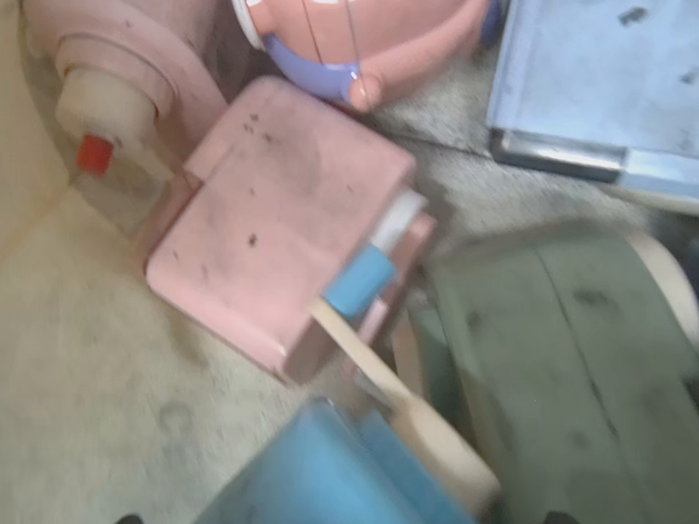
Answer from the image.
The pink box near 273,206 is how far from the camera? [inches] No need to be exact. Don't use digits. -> Six inches
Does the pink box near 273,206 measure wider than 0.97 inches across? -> Yes
